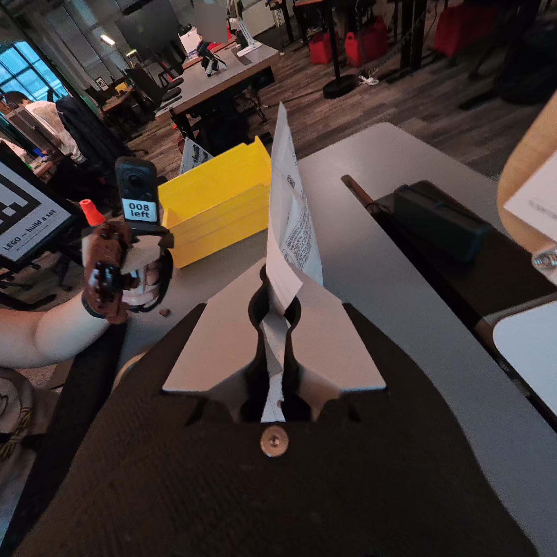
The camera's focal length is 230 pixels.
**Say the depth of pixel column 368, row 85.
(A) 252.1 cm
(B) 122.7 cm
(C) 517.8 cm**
(A)

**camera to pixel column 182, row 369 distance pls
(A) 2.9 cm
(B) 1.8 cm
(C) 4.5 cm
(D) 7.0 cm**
(D)

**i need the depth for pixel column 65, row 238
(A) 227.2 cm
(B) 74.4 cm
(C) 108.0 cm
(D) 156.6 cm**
(A)

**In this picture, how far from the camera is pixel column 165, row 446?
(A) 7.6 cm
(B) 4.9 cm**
(B)

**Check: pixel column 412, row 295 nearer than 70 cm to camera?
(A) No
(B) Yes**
(B)

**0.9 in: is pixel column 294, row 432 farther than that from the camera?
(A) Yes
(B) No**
(A)

